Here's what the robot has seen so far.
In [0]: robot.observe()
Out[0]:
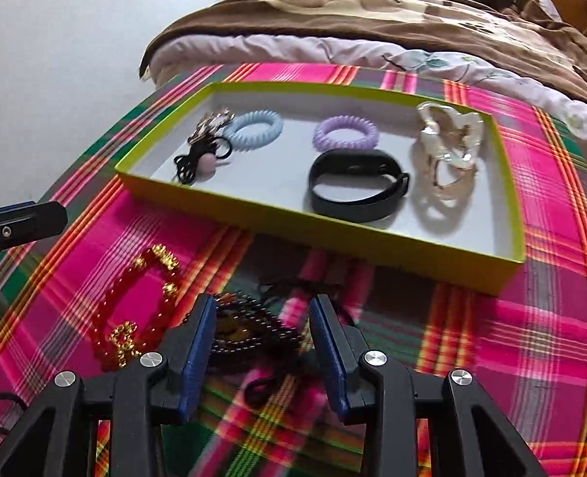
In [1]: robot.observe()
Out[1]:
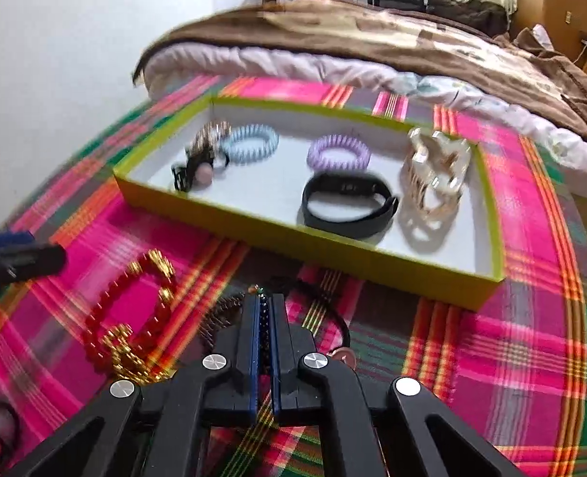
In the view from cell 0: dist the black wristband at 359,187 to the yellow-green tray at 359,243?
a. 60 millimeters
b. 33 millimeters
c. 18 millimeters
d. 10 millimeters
a
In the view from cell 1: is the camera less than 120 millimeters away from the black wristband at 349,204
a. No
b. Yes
a
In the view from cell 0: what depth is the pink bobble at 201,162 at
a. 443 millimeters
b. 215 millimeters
b
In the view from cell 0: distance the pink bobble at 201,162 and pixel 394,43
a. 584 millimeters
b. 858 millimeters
a
